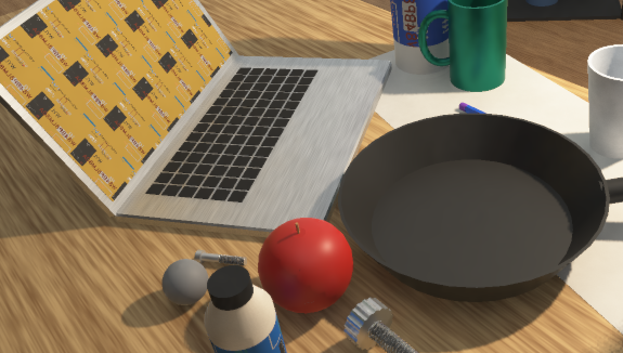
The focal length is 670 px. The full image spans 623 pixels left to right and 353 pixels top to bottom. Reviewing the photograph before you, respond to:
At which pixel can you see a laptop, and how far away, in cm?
(174,102), 81.0 cm

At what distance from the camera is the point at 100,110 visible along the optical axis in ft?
2.355

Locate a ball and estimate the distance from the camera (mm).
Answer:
(184, 282), 575 mm

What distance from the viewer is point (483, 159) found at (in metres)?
0.686

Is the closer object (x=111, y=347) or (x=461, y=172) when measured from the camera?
(x=111, y=347)

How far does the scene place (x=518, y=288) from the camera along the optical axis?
20.50 inches

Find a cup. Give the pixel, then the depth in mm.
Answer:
(622, 97), 609 mm

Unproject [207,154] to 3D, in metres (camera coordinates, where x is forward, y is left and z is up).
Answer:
(0.755, 0.116, 0.025)

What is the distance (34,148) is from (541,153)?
0.603 m

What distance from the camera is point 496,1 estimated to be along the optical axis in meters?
0.775

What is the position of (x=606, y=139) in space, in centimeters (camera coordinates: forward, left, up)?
(65.1, -29.6, 3.7)

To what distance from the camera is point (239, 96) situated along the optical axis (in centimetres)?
84.4

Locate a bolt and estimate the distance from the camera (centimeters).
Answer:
(376,330), 51.4 centimeters

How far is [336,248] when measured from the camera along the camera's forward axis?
1.764 ft

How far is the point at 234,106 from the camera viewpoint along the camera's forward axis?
0.829m

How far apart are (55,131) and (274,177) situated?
0.719ft

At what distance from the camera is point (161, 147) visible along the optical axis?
0.774 meters

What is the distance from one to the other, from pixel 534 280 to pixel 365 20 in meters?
0.586

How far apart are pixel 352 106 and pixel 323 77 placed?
0.085 meters
